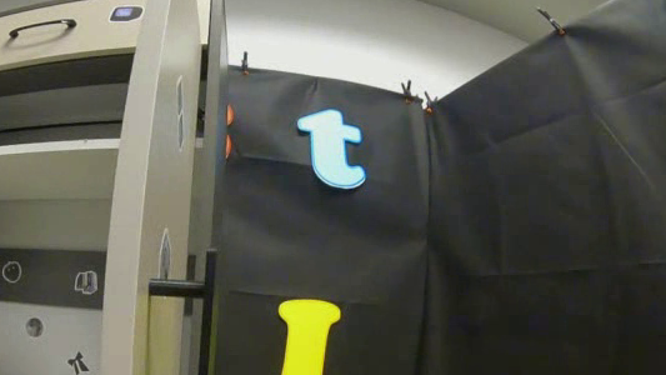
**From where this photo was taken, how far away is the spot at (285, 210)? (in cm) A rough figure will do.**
106

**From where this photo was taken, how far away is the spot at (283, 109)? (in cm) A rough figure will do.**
120

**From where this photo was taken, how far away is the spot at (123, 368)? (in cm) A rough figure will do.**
14

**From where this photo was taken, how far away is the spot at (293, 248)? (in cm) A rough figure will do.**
103

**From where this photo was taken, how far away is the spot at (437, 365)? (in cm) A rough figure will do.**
100

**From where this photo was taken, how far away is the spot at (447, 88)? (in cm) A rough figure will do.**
161

